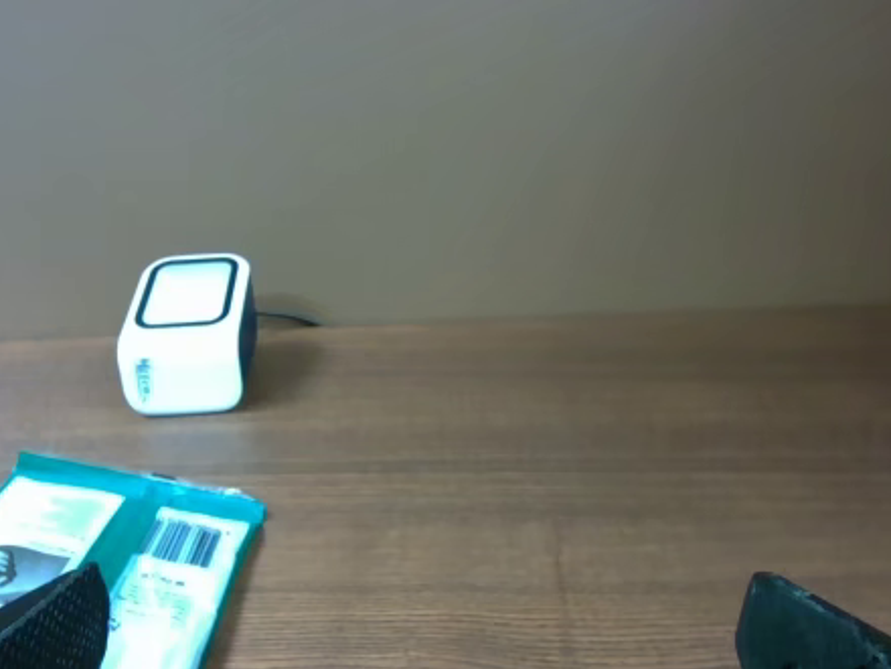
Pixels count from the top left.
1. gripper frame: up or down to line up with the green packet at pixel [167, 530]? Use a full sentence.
To aim directly at the green packet at pixel [167, 530], the end effector must shift, in its own frame, down.
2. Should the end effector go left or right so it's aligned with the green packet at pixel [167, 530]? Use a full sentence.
Aligning the TCP with the green packet at pixel [167, 530] requires a shift to the left.
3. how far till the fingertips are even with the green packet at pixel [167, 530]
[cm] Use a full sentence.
The fingertips would come level with the green packet at pixel [167, 530] after a forward move of 20.3 cm.
